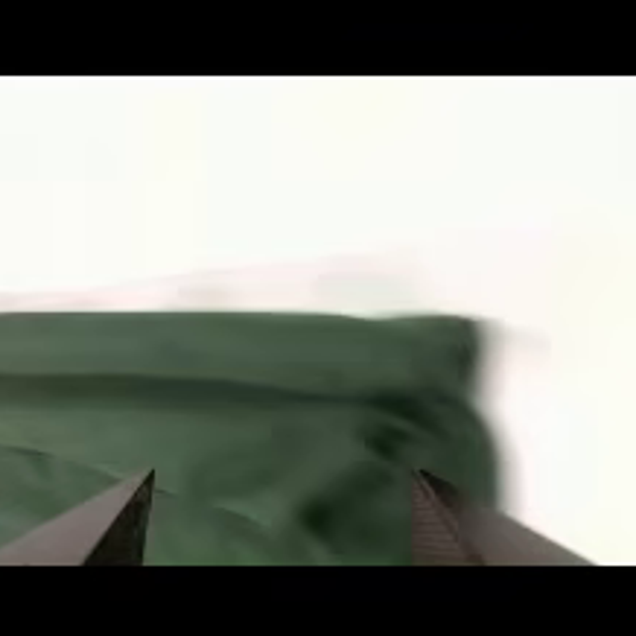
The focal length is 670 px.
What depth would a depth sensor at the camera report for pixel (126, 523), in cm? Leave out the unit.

16.1

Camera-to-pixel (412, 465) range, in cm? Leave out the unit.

22.7

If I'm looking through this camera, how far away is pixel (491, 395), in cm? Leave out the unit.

21.0

